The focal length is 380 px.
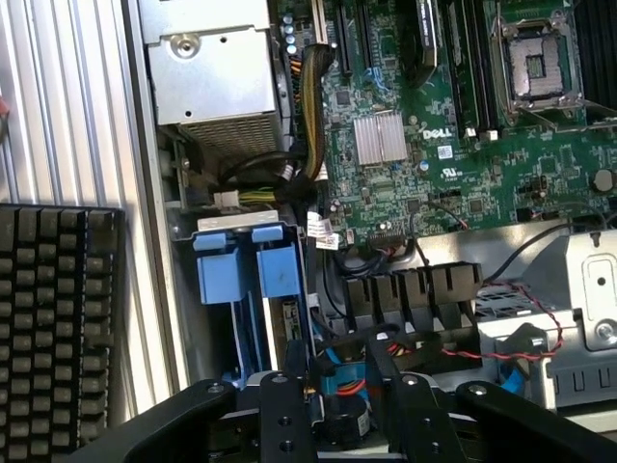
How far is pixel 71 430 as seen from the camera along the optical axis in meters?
0.333

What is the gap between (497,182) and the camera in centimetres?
35.4

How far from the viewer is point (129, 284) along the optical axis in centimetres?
36.9

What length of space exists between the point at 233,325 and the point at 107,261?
0.171 meters

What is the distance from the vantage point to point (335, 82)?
0.349 meters

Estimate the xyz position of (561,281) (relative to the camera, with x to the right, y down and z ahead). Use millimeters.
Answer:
(190, 34, 281)

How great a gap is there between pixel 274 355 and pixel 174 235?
0.287 ft

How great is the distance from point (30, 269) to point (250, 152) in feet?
0.751

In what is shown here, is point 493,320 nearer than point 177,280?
No

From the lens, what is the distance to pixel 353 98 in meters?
0.350

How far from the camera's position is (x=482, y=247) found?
14.36 inches

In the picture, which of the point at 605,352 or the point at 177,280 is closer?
the point at 177,280

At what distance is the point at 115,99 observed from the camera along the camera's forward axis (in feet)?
1.208

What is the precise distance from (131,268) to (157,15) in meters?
0.245

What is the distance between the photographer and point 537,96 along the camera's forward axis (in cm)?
35.1

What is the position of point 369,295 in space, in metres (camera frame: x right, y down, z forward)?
(0.045, 0.044, 0.277)

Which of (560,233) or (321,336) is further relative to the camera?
(560,233)

